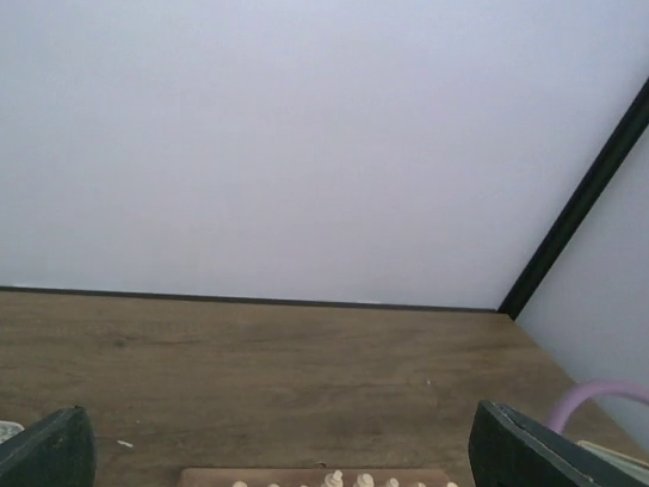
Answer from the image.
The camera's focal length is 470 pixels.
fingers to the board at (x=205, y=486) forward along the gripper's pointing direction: 22.6 cm.
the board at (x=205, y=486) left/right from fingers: Left by 6.8 cm.
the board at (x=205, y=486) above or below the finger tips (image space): Below.
